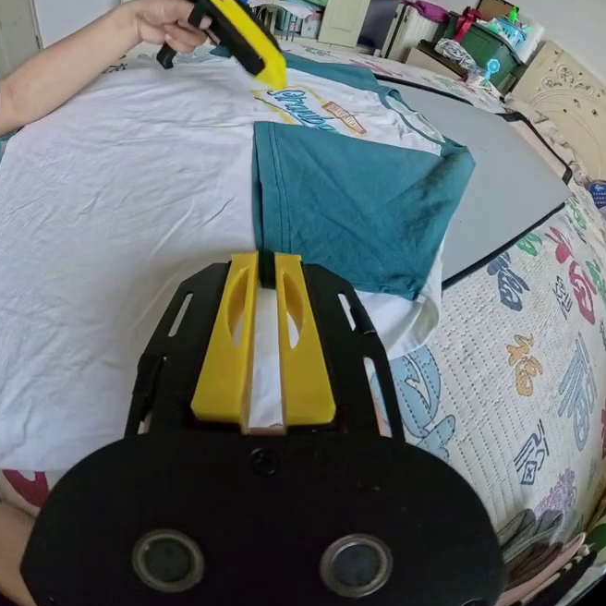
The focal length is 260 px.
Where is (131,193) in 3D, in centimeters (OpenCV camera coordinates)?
(-17.5, -10.9, 21.1)

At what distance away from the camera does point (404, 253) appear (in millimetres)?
256

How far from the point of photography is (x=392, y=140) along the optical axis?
1.228 ft

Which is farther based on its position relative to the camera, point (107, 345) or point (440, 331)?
point (440, 331)

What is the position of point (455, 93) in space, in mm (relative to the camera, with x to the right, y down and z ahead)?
(794, -951, 882)

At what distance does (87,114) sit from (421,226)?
1.737 feet

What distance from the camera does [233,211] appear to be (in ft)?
0.75

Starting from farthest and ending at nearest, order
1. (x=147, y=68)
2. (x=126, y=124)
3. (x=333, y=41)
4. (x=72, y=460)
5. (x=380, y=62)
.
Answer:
(x=333, y=41)
(x=380, y=62)
(x=147, y=68)
(x=126, y=124)
(x=72, y=460)

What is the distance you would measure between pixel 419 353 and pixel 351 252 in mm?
123

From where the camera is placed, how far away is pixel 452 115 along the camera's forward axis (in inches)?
22.94

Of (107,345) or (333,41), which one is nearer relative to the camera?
(107,345)

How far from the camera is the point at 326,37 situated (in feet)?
6.31

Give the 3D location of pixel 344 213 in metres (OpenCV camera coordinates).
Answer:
(0.044, -0.091, 0.258)

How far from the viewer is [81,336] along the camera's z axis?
157 mm

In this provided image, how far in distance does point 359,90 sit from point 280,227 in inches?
19.35

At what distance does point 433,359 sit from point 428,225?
149 millimetres

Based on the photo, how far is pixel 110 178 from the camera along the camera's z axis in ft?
0.70

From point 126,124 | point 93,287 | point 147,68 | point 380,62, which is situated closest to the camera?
point 93,287

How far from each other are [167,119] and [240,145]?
13.0 centimetres

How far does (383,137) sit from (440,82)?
1098 millimetres

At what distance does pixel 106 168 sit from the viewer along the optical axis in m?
0.22

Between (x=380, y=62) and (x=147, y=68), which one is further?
(x=380, y=62)

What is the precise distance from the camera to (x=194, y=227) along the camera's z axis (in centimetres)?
21.3
